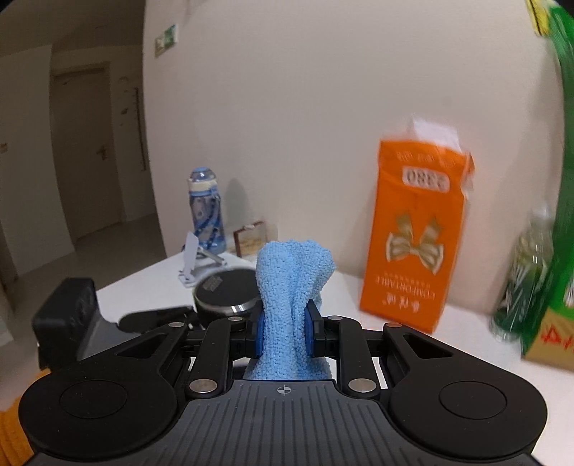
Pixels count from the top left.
Prompt: Please compare pixel (163, 38) and pixel (172, 352) and say which is nearer to the camera.
Response: pixel (172, 352)

Prompt: Quick check: how far is pixel (267, 272) from pixel (165, 269)? Report lengths in inches.
Response: 21.1 inches

Prompt: Measure the straight-line distance from pixel (144, 407) to pixel (481, 86). Report lengths in inches.
Response: 19.1 inches

